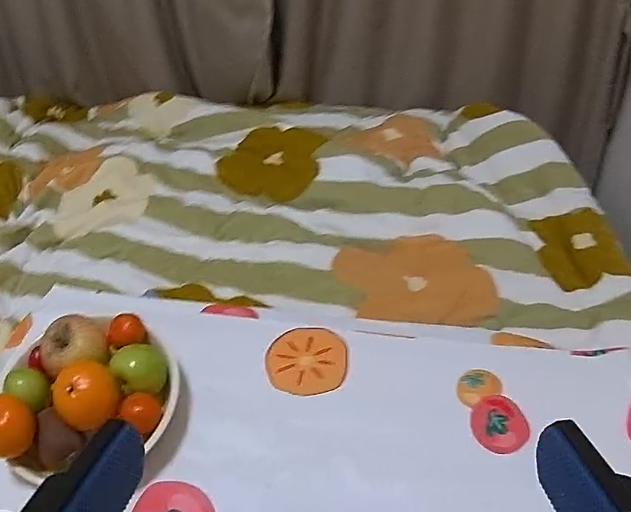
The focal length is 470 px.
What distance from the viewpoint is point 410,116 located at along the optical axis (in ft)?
4.01

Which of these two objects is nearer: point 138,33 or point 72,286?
point 72,286

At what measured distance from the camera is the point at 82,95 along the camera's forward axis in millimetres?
1447

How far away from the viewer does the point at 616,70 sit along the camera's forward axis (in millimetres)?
1073

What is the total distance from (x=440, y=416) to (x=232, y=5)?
1094 millimetres

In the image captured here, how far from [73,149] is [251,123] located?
53.4cm

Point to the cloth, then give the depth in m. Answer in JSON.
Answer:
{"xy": [410, 496], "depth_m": 0.337}

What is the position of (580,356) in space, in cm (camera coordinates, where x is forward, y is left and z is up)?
(43.8, -28.4, -10.4)

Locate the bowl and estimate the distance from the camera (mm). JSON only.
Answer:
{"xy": [171, 406], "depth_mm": 371}

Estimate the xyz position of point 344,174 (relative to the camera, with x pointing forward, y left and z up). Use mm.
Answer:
(944, -57, 165)

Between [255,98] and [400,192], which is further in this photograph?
[255,98]

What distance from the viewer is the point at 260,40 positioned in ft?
3.68

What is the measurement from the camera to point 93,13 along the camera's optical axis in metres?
1.25

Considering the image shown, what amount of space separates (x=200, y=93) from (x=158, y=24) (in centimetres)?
26.0

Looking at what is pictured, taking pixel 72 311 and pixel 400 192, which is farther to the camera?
pixel 400 192

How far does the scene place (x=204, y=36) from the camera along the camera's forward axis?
119.7 cm

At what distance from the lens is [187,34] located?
1.23 meters

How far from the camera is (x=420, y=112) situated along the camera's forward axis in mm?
1262

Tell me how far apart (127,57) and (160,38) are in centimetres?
15.4
